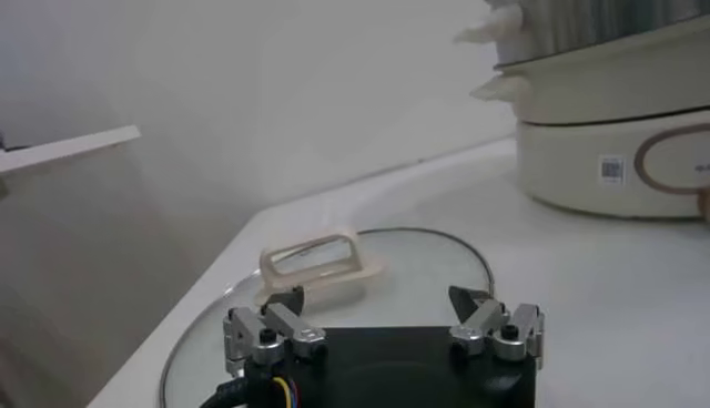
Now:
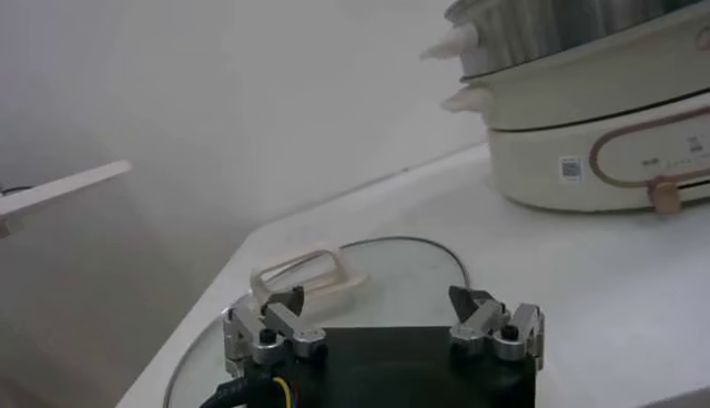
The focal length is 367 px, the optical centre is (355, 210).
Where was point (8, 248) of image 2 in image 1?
[7, 211]
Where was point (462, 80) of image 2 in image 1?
[496, 67]
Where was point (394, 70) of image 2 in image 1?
[417, 57]
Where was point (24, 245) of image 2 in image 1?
[24, 209]
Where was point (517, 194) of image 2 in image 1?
[545, 193]
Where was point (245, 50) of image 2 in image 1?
[264, 24]
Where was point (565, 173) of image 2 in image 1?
[604, 174]
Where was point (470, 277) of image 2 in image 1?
[494, 276]
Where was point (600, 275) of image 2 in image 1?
[640, 285]
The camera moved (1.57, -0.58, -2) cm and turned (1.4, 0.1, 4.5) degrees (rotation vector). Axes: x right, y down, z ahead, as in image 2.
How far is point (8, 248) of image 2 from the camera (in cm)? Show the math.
Match in image 1: (7, 211)
Lens distortion: small
Without the rotation = (7, 211) rotated by (-1.4, -0.1, -4.5) degrees = (7, 247)
Disparity in x = 7 − 8 = -1 px, too small to triangulate
Estimated depth ≈ 81.7 cm
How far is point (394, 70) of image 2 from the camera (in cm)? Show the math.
Match in image 1: (417, 57)
Lens distortion: small
Without the rotation = (417, 57) rotated by (-1.4, -0.1, -4.5) degrees = (404, 63)
Disparity in x = 404 − 394 = 10 px
Pixels from centre = 404 − 355 = 49 px
Depth = (focal length × move right − pixels from centre × move ahead) / disparity = (367 × 1.57 − 49 × (-2)) / 10 = (576.19 − (-98)) / 10 = 674.19 / 10 = 67.4 cm
